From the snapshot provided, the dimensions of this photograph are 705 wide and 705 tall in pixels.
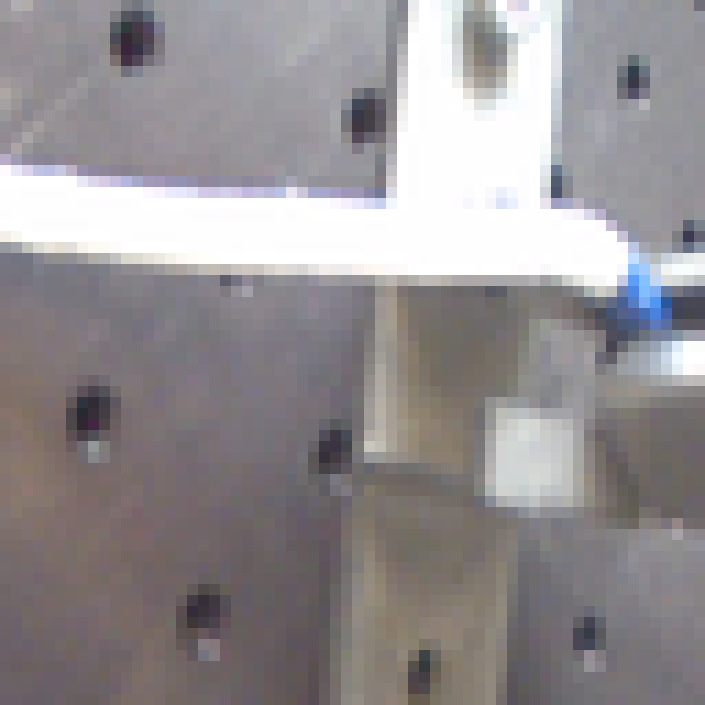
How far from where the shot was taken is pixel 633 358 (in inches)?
5.26

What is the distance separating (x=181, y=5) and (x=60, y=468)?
45 mm

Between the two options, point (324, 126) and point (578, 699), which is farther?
point (578, 699)

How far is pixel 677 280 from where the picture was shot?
137 millimetres

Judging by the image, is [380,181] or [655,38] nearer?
[380,181]

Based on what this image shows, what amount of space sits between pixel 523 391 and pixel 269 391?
0.040 m

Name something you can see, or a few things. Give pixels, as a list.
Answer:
- cable (82, 203)

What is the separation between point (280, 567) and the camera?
0.150m

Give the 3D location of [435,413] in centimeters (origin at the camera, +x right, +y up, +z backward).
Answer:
(1.1, -0.6, -15.7)

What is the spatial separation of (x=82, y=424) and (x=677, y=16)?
0.373ft

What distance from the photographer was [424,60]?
0.158 metres

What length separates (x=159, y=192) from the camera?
0.459ft

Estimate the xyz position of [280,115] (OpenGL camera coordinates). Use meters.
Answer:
(-0.009, 0.023, -0.149)

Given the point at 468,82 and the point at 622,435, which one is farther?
the point at 468,82

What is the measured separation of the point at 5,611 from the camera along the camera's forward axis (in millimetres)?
129

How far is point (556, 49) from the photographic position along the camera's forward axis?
0.565 feet

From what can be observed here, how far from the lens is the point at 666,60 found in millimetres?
192

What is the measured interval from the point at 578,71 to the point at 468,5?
0.085ft
